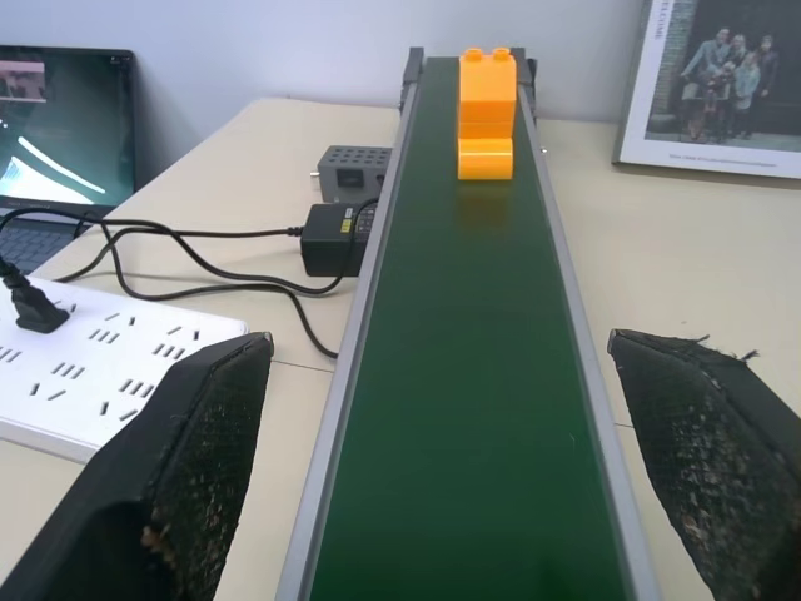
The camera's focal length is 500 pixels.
What's the depth of the conveyor in this frame? Answer in a sentence.
Judging by eye, the conveyor is 18.3 cm from the camera.
How long is the block? Answer in a sentence.
Judging from the image, the block is about 7.6 cm long.
The block is how far from the camera? Answer in a sentence.
Seen from the camera, the block lies at a depth of 27.8 cm.
What's the length of the vector from the conveyor to the block? Answer in a sentence.
The distance separating the conveyor and the block is roughly 16.6 cm.
Set the gripper width for the block: how wide is it? Answer in a sentence.
The width of the block is 3.1 cm.
